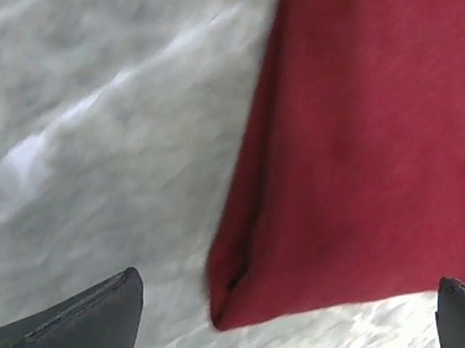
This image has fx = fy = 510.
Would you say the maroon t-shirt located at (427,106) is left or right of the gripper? right
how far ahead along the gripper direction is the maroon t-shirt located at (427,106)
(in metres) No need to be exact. 0.09m
